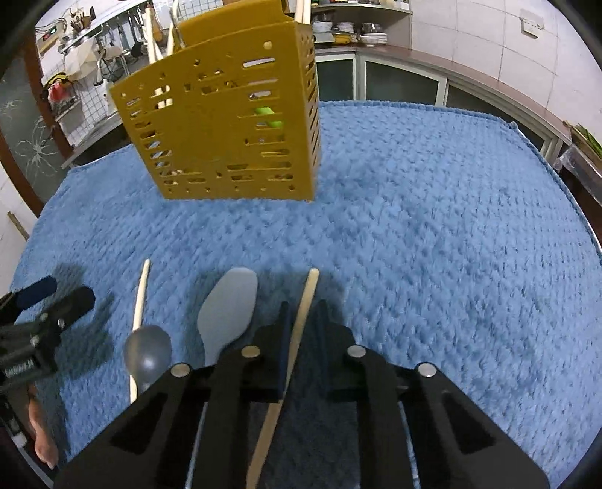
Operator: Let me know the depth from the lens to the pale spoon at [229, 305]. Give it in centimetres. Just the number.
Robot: 12.7
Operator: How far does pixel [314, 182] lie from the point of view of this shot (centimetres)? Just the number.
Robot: 17.5
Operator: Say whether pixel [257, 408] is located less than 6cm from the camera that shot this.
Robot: no
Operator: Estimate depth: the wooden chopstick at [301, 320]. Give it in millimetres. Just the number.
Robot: 120
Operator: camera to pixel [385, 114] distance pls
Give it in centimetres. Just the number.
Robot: 26.7
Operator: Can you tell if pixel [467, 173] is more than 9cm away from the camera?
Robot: yes
